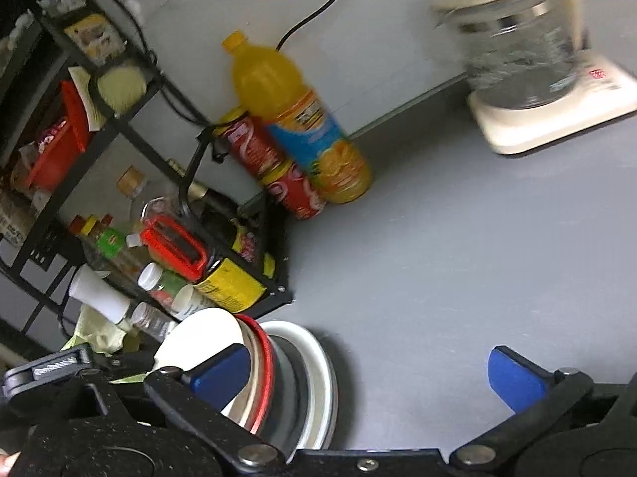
**I'd like to know the width of the orange juice bottle near (303,124).**
72 mm

**I want to know how far the red-rimmed plate near (265,378) is from the camera.**
298 mm

